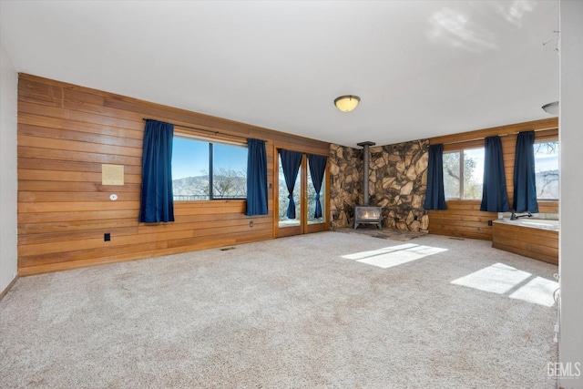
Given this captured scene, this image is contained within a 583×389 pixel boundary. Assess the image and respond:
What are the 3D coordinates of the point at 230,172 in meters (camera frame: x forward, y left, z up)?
(4.84, 1.26, 0.45)

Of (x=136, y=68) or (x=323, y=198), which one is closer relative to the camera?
(x=136, y=68)

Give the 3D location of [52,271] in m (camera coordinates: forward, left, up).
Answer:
(3.03, 3.07, -0.99)

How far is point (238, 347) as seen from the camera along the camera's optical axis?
1.55 metres

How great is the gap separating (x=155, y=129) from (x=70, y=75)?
1107 mm

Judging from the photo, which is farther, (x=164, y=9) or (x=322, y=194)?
(x=322, y=194)

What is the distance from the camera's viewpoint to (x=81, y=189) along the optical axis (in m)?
3.23

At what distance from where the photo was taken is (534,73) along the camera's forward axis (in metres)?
2.80

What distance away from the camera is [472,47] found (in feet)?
7.62

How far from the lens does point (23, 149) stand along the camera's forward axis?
2.88 metres

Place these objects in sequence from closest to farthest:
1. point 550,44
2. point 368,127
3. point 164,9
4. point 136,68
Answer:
1. point 164,9
2. point 550,44
3. point 136,68
4. point 368,127

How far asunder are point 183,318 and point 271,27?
8.43 ft

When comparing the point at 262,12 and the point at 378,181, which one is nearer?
the point at 262,12

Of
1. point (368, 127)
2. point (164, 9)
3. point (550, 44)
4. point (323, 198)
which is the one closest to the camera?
point (164, 9)

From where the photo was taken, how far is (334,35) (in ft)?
7.06

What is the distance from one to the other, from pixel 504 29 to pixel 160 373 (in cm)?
362

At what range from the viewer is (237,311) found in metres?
2.04

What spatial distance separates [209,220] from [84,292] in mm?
2156

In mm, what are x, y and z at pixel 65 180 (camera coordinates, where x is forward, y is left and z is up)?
(3129, 3000, 181)

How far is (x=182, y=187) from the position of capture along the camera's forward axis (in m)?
4.23

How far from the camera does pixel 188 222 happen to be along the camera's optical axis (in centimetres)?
417

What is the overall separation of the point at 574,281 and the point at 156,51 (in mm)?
3520

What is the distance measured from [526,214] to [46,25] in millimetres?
7492
